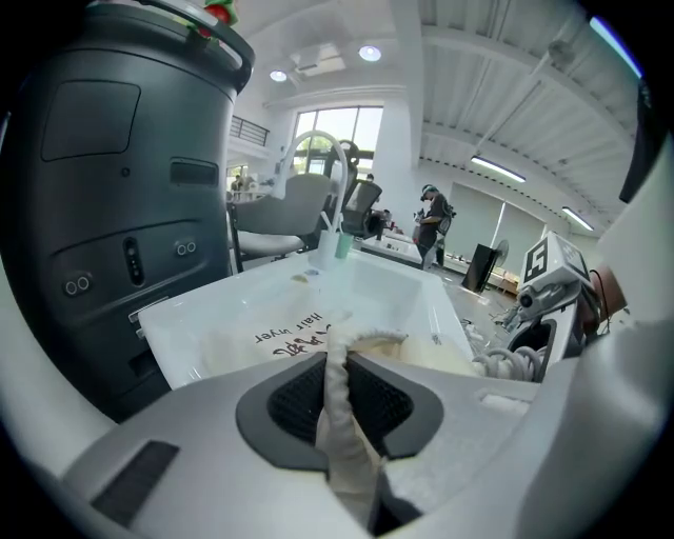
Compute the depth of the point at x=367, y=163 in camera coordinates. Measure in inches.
174.0 inches.
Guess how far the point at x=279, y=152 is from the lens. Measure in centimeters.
509.4 centimeters.
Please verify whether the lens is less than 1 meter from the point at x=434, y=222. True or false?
False.
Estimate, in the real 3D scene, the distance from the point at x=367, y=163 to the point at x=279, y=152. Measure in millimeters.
3393 millimeters.
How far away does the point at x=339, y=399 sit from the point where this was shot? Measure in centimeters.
8.7 centimeters.
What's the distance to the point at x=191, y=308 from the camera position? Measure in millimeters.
195 millimeters.
